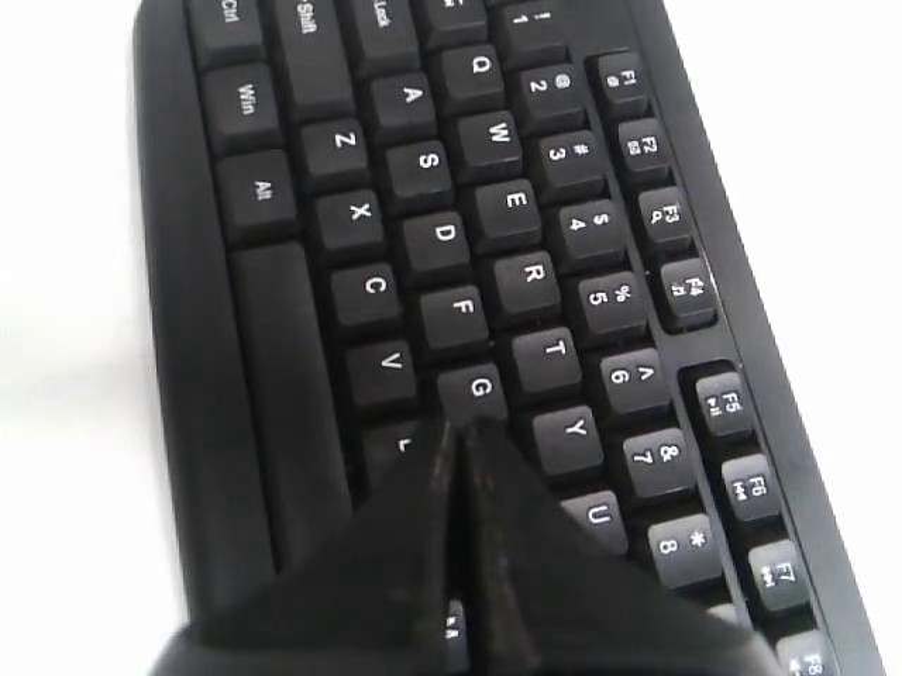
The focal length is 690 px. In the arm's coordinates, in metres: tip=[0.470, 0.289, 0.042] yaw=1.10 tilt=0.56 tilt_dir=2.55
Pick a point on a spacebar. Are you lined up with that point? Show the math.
Spacebar: at (302, 461)
Spot straight below the gripper: (442, 493)
Gap right in the image ≈ -0.030 m
Gap up in the image ≈ 0.007 m
Image right, in the arm's axes = (cos(yaw), sin(yaw)) = (cos(1.10), sin(1.10)) = (0.454, 0.891)
Image up, in the arm's axes = (-sin(yaw), cos(yaw)) = (-0.891, 0.454)
Move = gap right * image right + gap up * image up = -0.030 * (0.454, 0.891) + 0.007 * (-0.891, 0.454) = (-0.020, -0.024) m
Target = tip + move = (0.470, 0.289) + (-0.020, -0.024) = (0.450, 0.265) m
Distance to move = sqrt((-0.020)^2 + (-0.024)^2) = 0.031 m
Lined up (within 0.02 m)? 0.031 >= 0.02, so no
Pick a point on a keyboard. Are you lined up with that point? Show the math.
Keyboard: at (424, 210)
Spot straight below the gripper: (442, 493)
Gap right in the image ≈ -0.004 m
Gap up in the image ≈ 0.066 m
Image right, in the arm's axes = (cos(yaw), sin(yaw)) = (cos(1.10), sin(1.10)) = (0.454, 0.891)
Image up, in the arm's axes = (-sin(yaw), cos(yaw)) = (-0.891, 0.454)
Move = gap right * image right + gap up * image up = -0.004 * (0.454, 0.891) + 0.066 * (-0.891, 0.454) = (-0.061, 0.026) m
Target = tip + move = (0.470, 0.289) + (-0.061, 0.026) = (0.409, 0.315) m
Distance to move = sqrt((-0.061)^2 + 0.026^2) = 0.066 m
Lined up (within 0.02 m)? 0.066 >= 0.02, so no
